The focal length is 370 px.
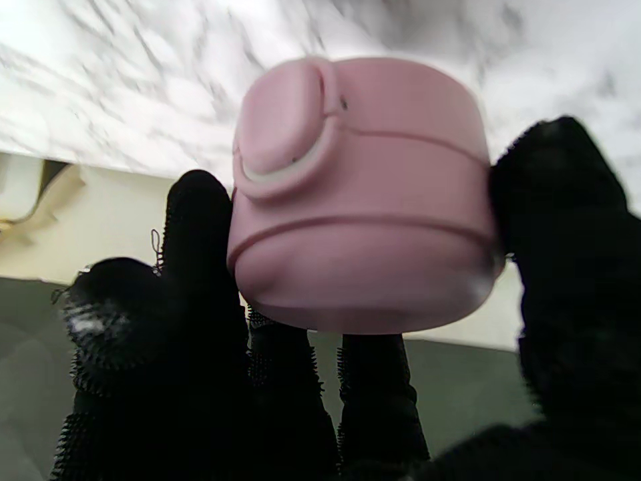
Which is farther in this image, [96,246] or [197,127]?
[96,246]

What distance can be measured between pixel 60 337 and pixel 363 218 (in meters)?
0.485

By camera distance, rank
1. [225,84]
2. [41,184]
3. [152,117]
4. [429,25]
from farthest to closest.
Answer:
1. [41,184]
2. [152,117]
3. [225,84]
4. [429,25]

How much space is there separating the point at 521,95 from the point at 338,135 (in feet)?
0.523

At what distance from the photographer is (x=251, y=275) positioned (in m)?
0.080

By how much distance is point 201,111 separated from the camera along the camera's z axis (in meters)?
0.231

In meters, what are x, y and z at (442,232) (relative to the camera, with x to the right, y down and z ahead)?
(0.023, -0.001, 0.071)

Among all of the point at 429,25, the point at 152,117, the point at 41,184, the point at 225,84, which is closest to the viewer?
the point at 429,25

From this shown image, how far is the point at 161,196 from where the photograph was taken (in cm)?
45.9

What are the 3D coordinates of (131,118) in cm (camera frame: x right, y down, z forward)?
(-13.6, -8.8, 25.1)

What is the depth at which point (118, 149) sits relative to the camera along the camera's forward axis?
31.8cm

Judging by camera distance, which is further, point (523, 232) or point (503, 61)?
point (503, 61)

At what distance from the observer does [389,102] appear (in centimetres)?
7.4

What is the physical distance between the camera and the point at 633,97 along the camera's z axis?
0.182 m

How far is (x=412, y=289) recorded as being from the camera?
0.074m

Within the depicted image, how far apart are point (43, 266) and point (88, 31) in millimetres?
352

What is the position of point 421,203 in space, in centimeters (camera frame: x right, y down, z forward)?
(1.9, -0.7, 7.0)

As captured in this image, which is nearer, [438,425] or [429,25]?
[429,25]

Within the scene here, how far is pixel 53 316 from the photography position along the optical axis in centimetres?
40.9

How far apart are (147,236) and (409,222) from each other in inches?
17.83

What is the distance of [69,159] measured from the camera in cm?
35.9

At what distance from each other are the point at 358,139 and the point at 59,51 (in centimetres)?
19.3

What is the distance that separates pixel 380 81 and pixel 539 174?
35mm
